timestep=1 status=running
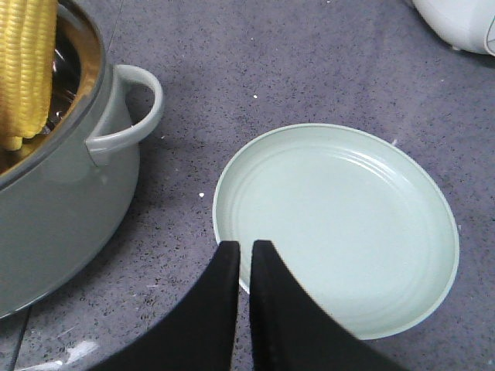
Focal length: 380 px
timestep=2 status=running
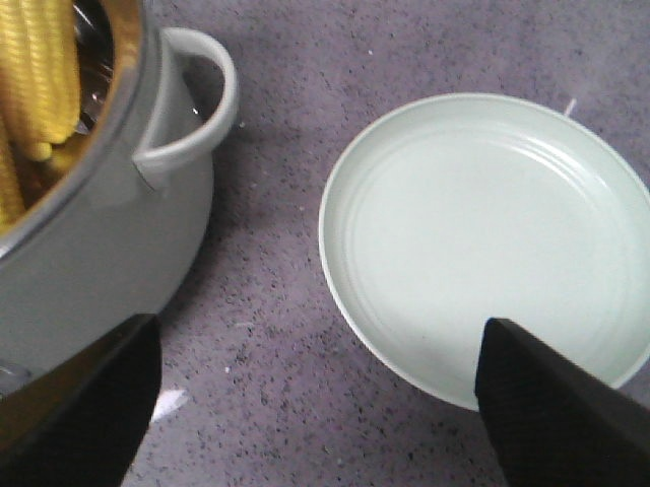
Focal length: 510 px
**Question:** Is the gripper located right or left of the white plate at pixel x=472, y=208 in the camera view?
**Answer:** left

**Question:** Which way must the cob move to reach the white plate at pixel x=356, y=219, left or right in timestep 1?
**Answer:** right

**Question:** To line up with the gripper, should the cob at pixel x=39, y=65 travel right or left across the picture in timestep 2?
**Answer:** right

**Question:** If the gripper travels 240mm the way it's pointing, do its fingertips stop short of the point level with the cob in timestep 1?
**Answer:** No

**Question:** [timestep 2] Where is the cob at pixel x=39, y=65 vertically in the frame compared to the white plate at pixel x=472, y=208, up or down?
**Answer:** up

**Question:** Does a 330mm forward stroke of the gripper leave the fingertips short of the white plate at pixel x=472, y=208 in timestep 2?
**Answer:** No

